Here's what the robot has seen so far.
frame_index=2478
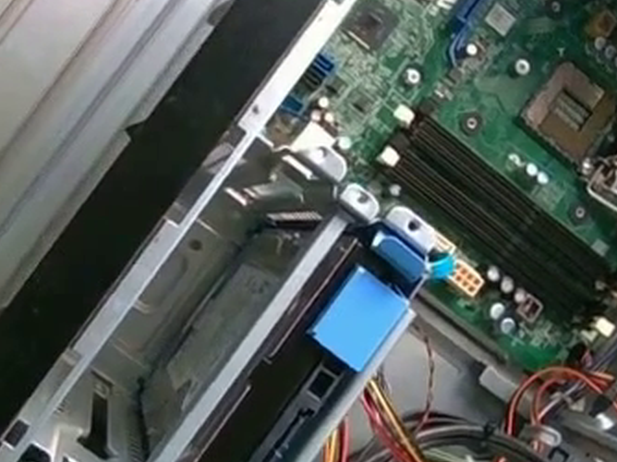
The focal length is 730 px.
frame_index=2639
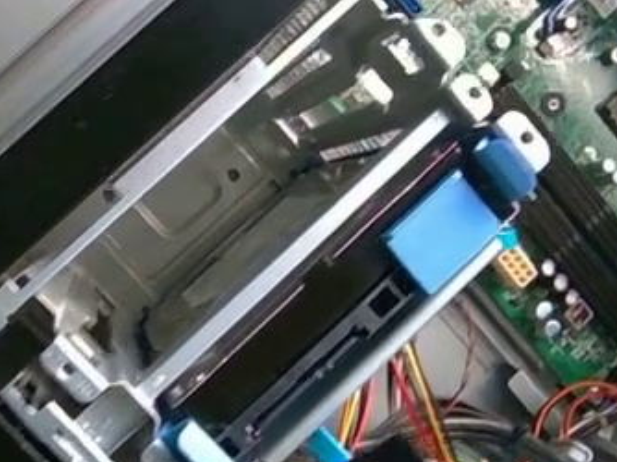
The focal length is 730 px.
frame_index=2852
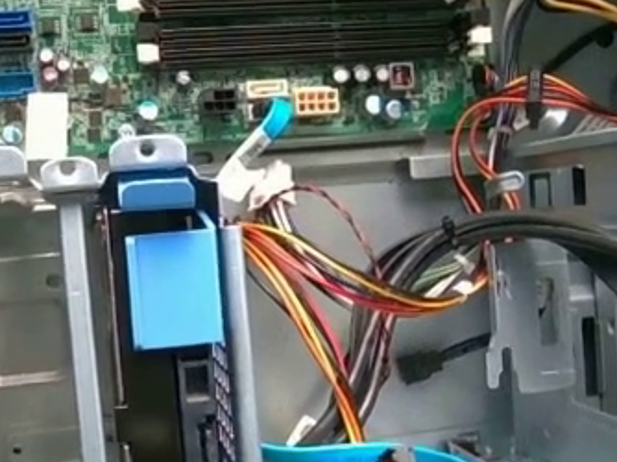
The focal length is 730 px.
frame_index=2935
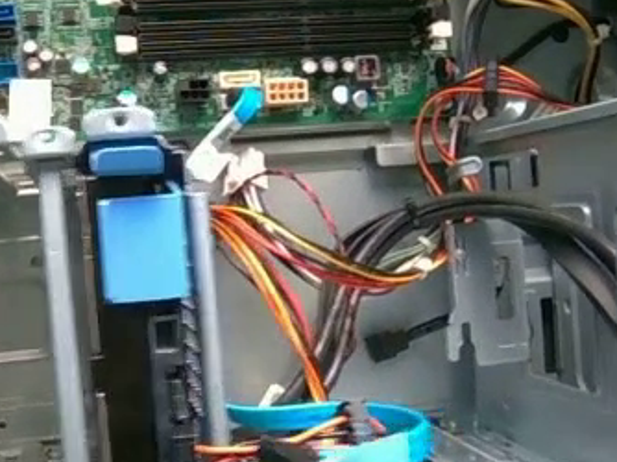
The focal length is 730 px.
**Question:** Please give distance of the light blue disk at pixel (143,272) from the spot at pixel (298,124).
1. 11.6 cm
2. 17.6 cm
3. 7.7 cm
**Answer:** 2.

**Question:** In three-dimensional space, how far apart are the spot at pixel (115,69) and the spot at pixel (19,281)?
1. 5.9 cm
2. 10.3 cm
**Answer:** 2.

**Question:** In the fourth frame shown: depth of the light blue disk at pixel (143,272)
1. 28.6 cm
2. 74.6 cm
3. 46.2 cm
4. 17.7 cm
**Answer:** 4.

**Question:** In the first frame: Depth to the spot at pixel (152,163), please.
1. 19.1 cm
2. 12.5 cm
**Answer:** 1.

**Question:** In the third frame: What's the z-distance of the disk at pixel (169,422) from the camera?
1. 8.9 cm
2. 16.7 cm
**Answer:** 2.

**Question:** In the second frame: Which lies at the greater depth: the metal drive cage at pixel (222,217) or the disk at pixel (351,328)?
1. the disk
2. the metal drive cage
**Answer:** 2.

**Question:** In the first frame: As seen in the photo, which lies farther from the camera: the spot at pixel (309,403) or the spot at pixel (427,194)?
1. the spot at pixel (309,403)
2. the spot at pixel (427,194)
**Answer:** 2.

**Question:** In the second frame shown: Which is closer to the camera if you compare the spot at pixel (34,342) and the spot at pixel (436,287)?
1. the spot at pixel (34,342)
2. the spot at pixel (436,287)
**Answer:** 1.

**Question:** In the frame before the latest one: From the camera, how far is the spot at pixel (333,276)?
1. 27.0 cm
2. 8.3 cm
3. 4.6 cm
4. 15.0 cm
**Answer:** 1.

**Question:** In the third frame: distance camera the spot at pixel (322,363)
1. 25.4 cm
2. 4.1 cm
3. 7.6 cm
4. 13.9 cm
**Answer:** 1.

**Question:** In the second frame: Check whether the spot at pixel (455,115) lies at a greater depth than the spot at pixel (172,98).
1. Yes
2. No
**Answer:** 1.

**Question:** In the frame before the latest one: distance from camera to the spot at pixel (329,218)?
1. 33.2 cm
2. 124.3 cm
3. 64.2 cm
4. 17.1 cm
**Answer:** 1.

